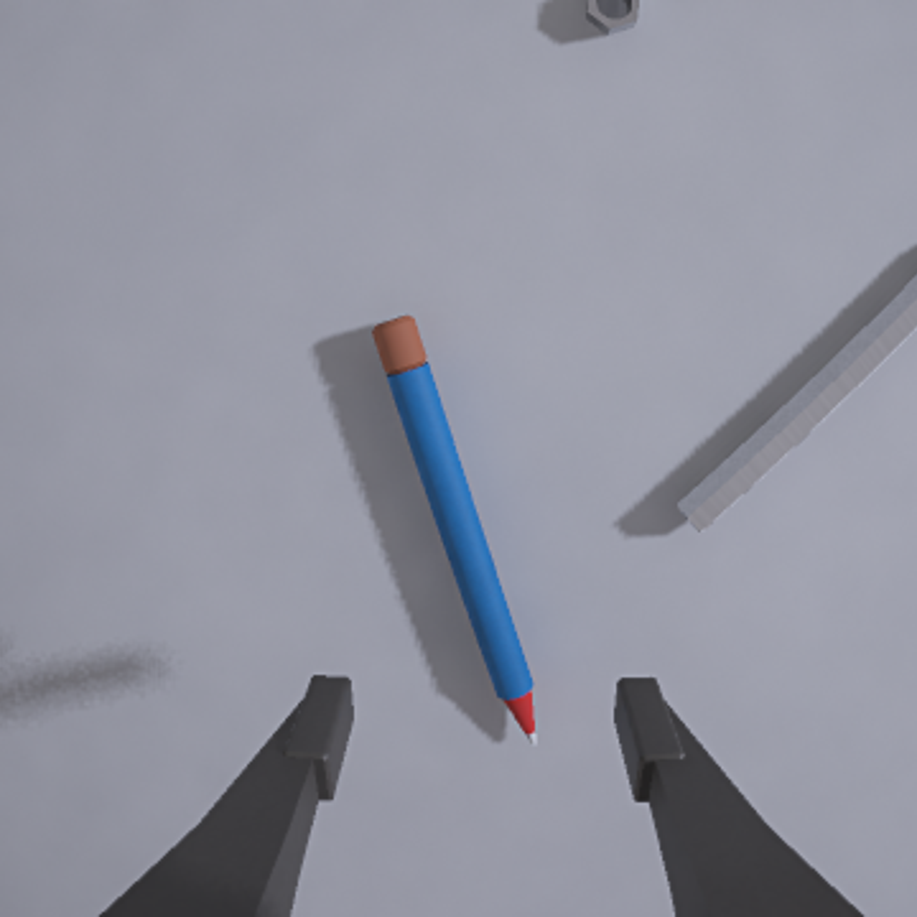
Please give the horizontal and the vertical move that line up the jaws with the nut. 2.4cm to the right; 10.8cm up
Alignment to the pen, two components please: lateral and vertical. 0.6cm to the left; 1.2cm up
Shift the hand to face the driver bit: how much over and up or down? 6.9cm to the right; 3.8cm up
whats the distance gripper tips -> the point at (92, 844) 17.0cm
Lateral offset direction of the point at (419, 396) relative to the TCP: left or right? left
what is distance of the pen to the camera 15.1cm
Relative to the claw's center line in the wrist camera, how far up or down is the point at (419, 396)? 3.6cm up
